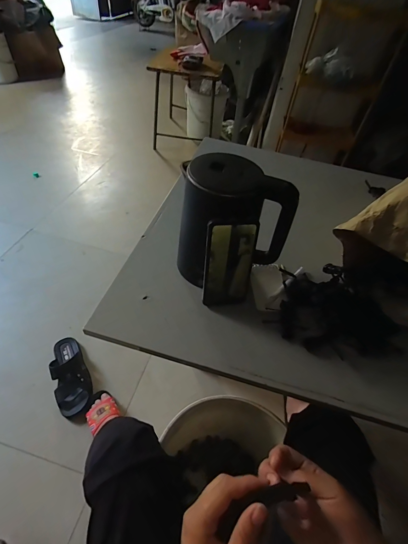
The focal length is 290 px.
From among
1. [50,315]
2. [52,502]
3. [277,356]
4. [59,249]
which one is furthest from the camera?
[59,249]

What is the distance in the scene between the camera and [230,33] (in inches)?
66.95

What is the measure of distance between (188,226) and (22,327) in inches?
35.57

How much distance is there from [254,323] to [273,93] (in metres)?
2.13

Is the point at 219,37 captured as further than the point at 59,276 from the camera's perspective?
Yes

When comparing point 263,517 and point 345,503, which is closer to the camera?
point 263,517

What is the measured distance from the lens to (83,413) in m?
0.88

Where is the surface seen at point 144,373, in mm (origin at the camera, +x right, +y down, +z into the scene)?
(-207, 358, 1012)

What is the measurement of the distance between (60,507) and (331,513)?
0.78m

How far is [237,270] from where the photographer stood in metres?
0.49

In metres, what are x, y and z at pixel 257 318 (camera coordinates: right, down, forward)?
(0.096, 0.083, 0.515)

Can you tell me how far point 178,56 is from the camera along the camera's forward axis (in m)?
1.95

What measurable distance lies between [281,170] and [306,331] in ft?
2.36

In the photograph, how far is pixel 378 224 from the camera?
53.4cm

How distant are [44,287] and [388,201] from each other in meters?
1.21

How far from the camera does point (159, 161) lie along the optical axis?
2090 mm

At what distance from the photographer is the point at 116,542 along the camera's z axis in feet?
1.25

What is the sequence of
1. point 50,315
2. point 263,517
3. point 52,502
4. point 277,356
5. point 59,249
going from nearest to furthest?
point 263,517 < point 277,356 < point 52,502 < point 50,315 < point 59,249

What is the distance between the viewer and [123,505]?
1.314 feet

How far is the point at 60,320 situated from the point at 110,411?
0.42 metres

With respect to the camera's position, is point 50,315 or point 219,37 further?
point 219,37

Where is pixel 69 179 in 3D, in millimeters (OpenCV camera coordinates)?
(-837, -572, 1787)

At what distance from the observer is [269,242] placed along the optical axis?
52.4 cm
